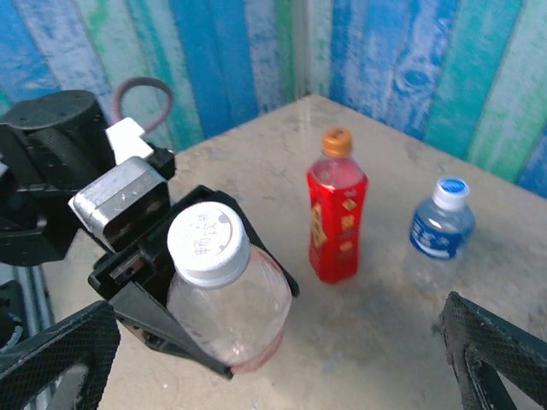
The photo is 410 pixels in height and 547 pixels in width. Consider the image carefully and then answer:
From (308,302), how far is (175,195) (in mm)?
335

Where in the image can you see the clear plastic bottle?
[229, 318]

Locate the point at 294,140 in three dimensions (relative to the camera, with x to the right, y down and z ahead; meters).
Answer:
(0.045, -0.137, 0.732)

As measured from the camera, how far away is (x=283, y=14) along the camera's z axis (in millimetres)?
790

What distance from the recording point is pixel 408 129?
2.363 ft

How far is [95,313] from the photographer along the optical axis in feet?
0.280

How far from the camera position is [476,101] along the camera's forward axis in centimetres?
57.8

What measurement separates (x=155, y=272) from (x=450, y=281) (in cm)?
39.2

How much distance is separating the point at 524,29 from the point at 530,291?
1.216 ft

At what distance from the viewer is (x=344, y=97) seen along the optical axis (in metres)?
0.835

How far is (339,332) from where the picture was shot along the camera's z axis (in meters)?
0.409

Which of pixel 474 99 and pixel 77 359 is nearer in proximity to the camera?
pixel 77 359

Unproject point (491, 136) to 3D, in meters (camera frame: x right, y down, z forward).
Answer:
(0.383, -0.117, 0.582)

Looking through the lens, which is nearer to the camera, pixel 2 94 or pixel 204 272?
pixel 204 272

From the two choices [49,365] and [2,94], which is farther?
[2,94]

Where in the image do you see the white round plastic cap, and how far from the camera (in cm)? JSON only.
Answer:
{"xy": [208, 242], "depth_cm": 12.6}

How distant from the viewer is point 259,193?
61.4 cm

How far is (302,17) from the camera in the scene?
803mm

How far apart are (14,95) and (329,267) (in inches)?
23.29
